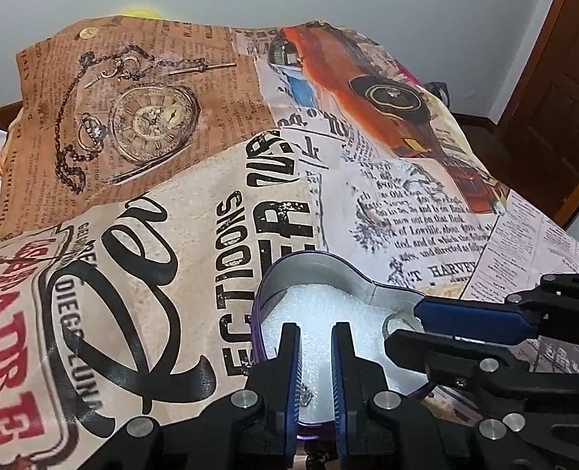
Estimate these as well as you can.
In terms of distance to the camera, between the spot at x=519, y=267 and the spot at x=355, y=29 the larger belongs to the spot at x=355, y=29.
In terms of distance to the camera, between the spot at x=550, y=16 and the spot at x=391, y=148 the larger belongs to the spot at x=550, y=16.
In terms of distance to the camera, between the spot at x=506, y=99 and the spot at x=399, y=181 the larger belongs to the spot at x=506, y=99.
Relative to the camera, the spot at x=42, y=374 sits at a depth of 14 cm.
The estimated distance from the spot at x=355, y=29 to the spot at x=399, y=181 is 134 cm.
